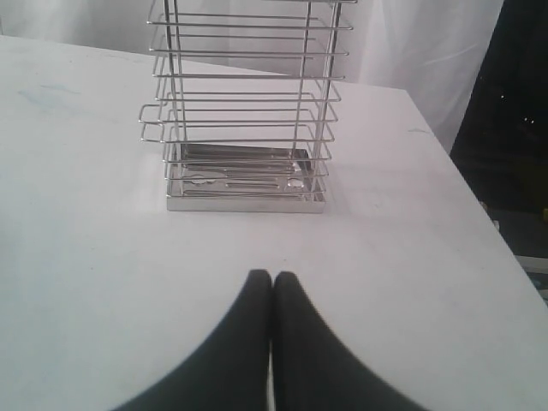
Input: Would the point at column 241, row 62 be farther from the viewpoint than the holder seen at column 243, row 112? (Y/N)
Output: Y
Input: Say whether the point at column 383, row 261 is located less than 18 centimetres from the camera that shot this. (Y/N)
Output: N
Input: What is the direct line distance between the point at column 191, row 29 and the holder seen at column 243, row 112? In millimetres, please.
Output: approximately 227 millimetres
